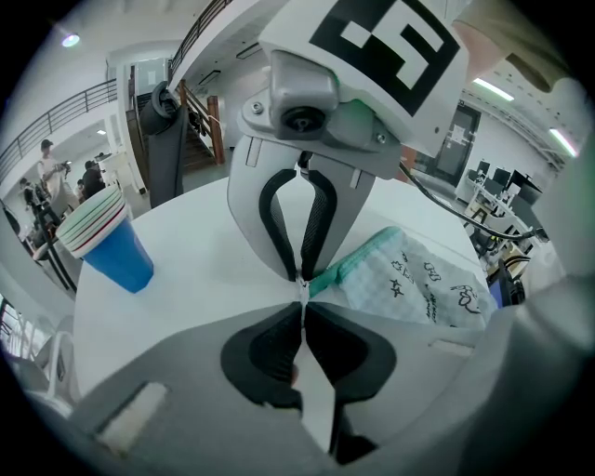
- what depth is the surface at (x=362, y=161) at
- around 9.5 centimetres
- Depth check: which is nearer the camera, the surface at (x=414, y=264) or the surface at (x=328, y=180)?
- the surface at (x=328, y=180)
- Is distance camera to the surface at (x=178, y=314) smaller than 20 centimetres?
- yes
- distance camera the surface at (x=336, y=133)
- around 7.3 centimetres
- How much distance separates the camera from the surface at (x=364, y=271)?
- around 12.0 centimetres
